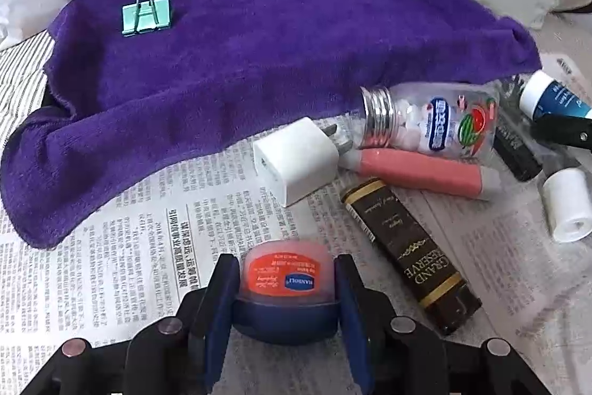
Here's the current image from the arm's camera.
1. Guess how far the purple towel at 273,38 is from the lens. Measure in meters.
Around 0.220 m.
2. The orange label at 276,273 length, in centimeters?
Around 2.3 cm.
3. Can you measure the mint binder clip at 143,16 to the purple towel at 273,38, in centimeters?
Around 11.2 cm.
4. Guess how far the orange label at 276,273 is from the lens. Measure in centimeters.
Around 10.4 cm.
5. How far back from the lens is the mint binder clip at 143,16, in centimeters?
Around 22.5 cm.
